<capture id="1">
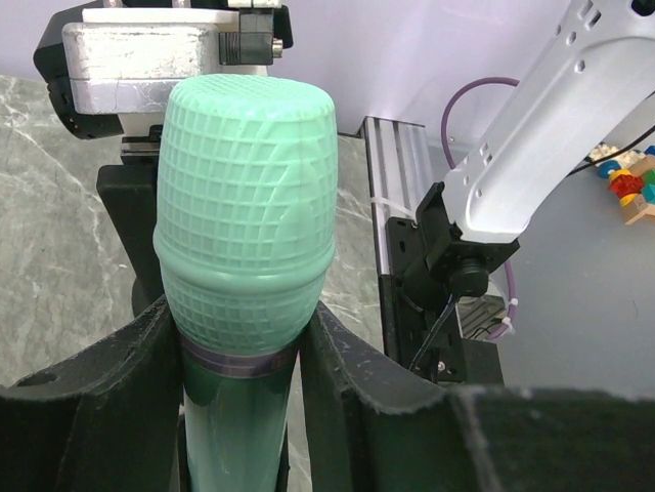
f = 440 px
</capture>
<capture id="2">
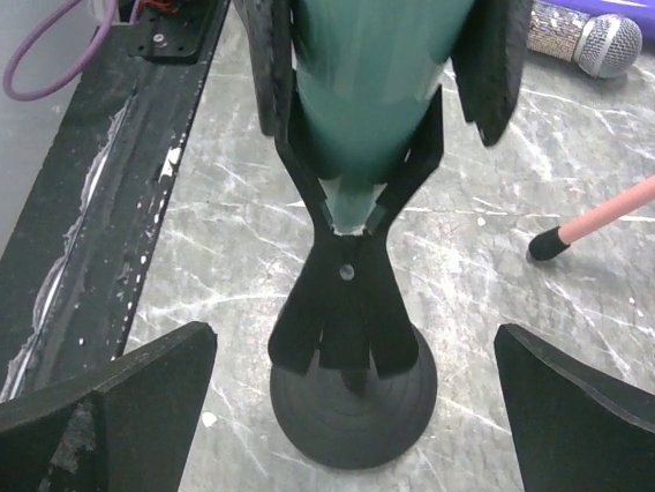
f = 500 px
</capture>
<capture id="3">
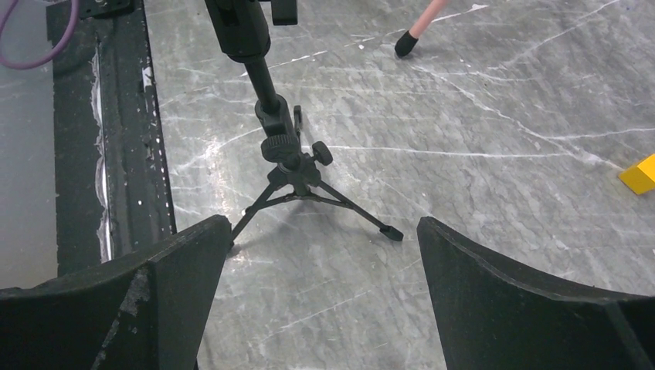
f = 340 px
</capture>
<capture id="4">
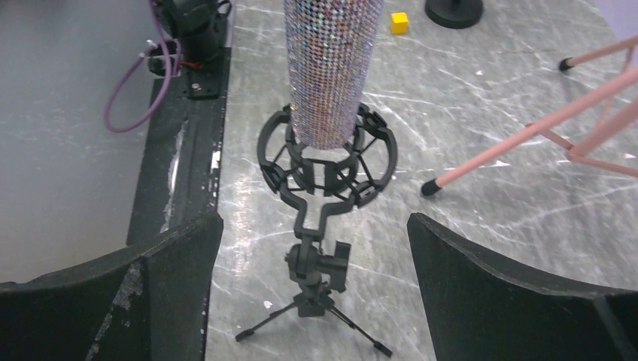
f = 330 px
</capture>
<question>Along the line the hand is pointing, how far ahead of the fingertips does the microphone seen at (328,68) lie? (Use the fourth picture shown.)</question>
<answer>approximately 44 millimeters</answer>
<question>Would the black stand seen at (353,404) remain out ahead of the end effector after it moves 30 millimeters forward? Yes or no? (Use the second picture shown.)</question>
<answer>yes</answer>
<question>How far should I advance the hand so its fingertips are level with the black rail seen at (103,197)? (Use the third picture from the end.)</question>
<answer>approximately 234 millimeters</answer>
